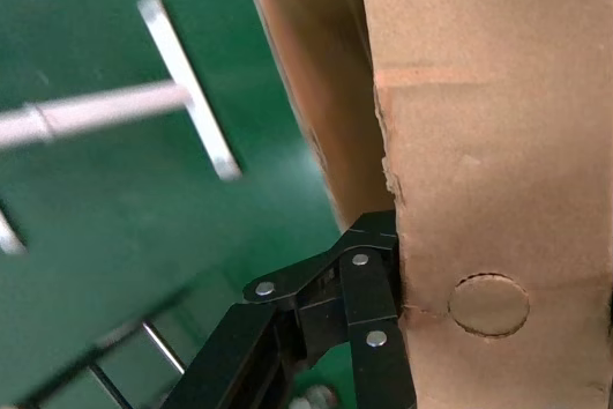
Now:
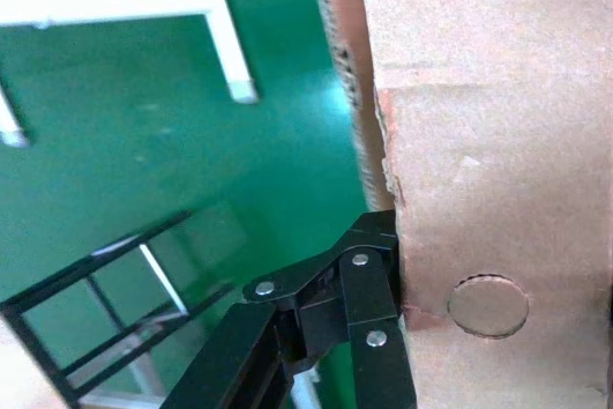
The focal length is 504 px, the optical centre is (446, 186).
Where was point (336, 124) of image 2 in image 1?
[313, 188]
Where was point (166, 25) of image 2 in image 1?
[148, 119]
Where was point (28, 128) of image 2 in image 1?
[23, 234]
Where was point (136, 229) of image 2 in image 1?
[136, 312]
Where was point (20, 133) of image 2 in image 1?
[15, 240]
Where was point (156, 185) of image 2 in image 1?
[152, 268]
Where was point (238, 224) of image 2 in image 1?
[234, 293]
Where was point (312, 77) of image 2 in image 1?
[287, 148]
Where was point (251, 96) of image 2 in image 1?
[233, 172]
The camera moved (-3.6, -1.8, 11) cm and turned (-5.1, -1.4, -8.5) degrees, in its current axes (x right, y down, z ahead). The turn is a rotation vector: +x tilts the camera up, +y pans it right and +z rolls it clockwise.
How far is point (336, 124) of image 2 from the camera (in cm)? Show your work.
Match in image 1: (313, 188)
Lens distortion: small
With the camera's turn undone = (313, 188) rotated by (5.1, 1.4, 8.5) degrees = (330, 125)
Disparity in x = 330 − 336 = -6 px, too small to triangulate
Estimated depth ≈ 128.6 cm
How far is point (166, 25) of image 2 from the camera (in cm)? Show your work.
Match in image 1: (148, 119)
Lens distortion: small
With the camera's turn undone = (148, 119) rotated by (5.1, 1.4, 8.5) degrees = (175, 31)
Disparity in x = 175 − 166 = 9 px, too small to triangulate
Estimated depth ≈ 132.0 cm
